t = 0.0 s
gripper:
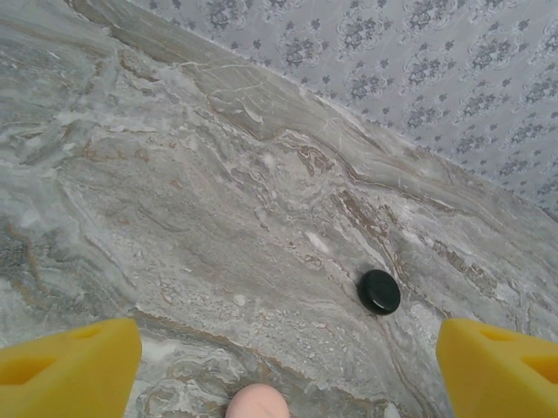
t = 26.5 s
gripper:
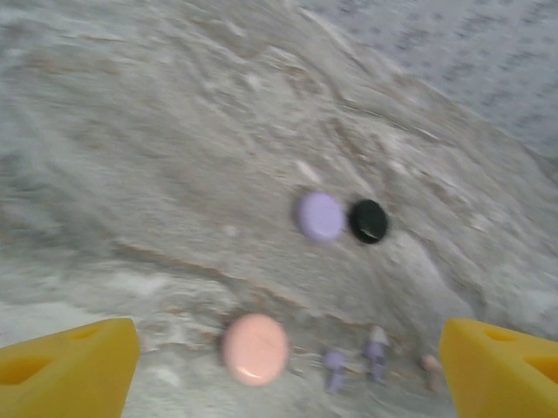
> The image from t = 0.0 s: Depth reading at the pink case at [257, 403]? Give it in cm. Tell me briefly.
25.0 centimeters.
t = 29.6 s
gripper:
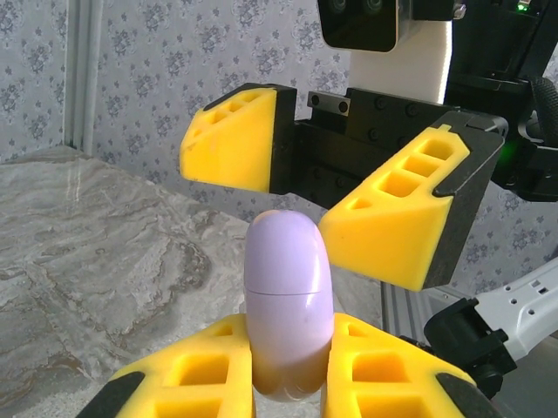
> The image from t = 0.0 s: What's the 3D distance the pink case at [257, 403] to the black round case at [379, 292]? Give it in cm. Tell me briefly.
Best guess: 17.0 centimeters.
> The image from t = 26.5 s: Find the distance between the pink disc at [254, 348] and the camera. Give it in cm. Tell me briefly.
Maybe 24.3 centimeters.
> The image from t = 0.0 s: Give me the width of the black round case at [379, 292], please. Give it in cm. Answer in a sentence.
It's about 5.0 centimeters across.
